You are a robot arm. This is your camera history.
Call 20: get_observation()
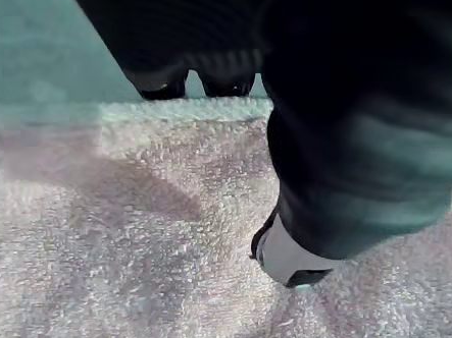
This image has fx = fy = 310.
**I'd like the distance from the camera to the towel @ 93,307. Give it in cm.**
15.2 centimeters

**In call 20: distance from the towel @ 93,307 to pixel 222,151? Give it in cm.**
9.7 centimeters

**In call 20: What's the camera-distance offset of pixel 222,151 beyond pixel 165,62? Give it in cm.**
5.7 centimeters

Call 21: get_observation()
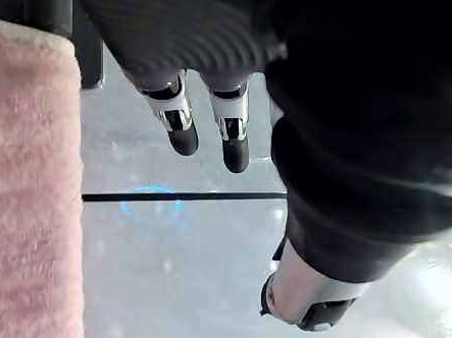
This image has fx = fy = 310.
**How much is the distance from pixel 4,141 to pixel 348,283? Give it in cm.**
14.8 centimeters

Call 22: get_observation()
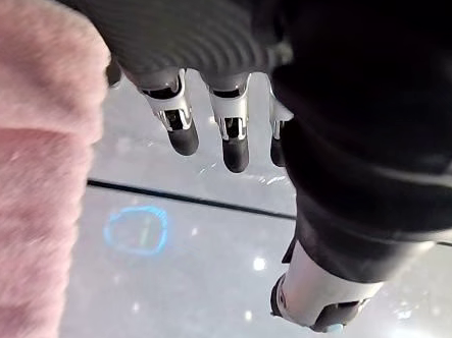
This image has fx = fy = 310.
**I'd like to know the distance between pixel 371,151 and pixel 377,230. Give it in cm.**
2.2 centimeters

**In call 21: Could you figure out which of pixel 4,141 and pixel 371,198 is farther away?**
Pixel 4,141

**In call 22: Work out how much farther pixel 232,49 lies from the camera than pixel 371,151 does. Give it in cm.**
2.2 centimeters

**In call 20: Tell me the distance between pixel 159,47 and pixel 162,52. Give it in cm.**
0.2 centimeters

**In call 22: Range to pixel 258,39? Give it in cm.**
7.2 centimeters

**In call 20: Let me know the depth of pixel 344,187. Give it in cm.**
6.5 centimeters

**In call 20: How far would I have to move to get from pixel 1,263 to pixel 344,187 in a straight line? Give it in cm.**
17.1 centimeters

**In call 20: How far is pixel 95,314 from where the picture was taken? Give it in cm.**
15.1 centimeters

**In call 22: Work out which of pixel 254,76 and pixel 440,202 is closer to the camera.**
Pixel 440,202

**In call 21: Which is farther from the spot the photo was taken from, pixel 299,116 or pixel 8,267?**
Pixel 8,267

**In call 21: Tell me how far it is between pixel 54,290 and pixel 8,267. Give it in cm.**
2.4 centimeters

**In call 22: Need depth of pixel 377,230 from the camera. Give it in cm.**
6.9 centimeters

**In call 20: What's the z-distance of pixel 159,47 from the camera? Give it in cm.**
9.4 centimeters

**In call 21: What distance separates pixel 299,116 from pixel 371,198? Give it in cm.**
2.3 centimeters

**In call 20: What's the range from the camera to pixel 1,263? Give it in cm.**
16.3 centimeters

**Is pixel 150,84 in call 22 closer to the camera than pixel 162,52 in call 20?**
No

